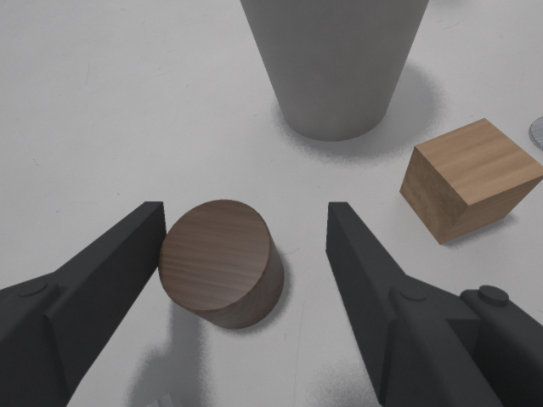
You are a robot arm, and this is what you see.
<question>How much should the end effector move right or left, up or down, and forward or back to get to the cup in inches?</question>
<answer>Right: 1.2 inches, then up: 2.8 inches, then forward: 0.2 inches.</answer>
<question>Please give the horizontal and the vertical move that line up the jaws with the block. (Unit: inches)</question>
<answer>Right: 2.9 inches, then up: 0.9 inches.</answer>
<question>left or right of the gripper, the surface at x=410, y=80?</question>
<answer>Right.</answer>
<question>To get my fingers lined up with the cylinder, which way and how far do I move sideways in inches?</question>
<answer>Left: 0.2 inches.</answer>
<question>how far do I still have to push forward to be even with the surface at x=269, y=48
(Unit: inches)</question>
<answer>0.9 inches.</answer>
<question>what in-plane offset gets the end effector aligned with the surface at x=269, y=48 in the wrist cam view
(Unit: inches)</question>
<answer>Right: 0.3 inches, then up: 2.7 inches.</answer>
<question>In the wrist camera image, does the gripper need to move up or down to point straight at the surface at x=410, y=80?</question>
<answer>Up.</answer>
